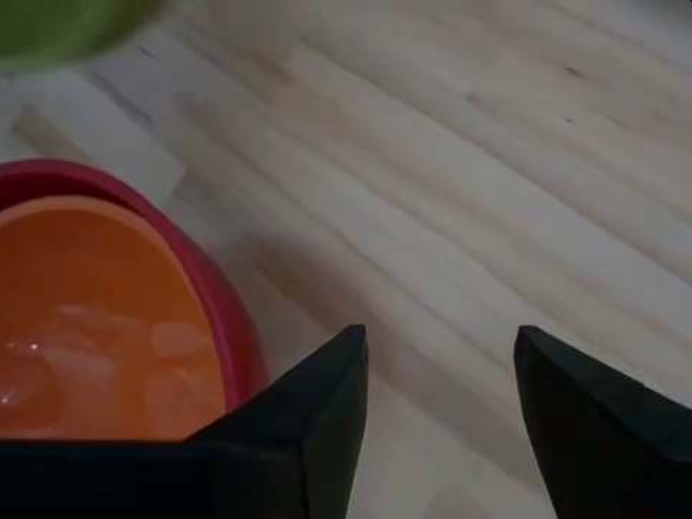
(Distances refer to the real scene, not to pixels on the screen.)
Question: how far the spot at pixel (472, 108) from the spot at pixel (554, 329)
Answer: 14.1 cm.

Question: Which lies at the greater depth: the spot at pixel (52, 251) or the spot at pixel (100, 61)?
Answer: The spot at pixel (100, 61).

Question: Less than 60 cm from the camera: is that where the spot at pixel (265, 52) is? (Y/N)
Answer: Y.

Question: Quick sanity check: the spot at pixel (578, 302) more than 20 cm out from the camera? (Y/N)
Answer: Y.

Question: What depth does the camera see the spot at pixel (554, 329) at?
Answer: 24.9 cm.

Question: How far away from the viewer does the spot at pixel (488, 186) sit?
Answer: 27.2 cm.

